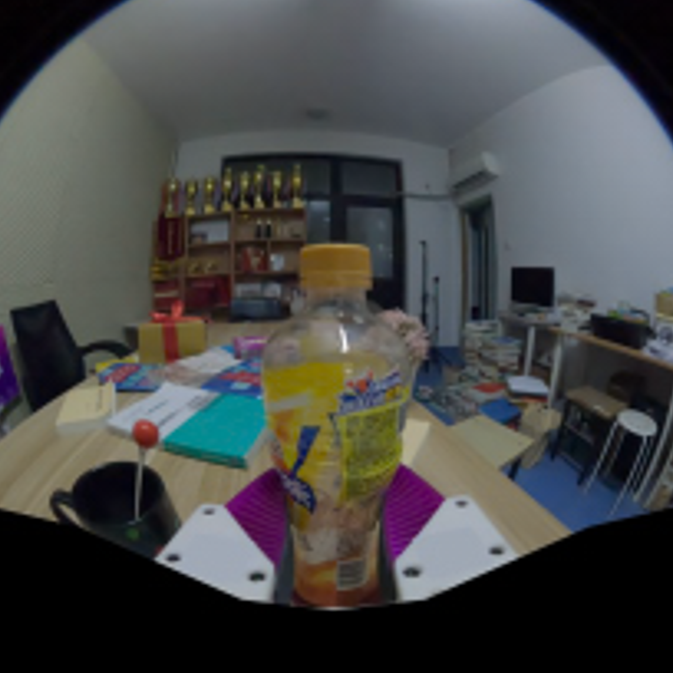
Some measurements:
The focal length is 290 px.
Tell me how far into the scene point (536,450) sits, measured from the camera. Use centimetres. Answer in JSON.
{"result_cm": 124}
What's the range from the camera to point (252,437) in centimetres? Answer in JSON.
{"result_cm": 35}
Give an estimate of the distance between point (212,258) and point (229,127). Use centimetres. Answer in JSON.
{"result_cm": 175}
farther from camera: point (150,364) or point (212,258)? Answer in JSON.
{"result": "point (212,258)"}
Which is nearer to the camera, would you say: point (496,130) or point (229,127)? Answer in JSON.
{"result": "point (496,130)"}
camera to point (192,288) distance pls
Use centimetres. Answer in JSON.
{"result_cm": 282}
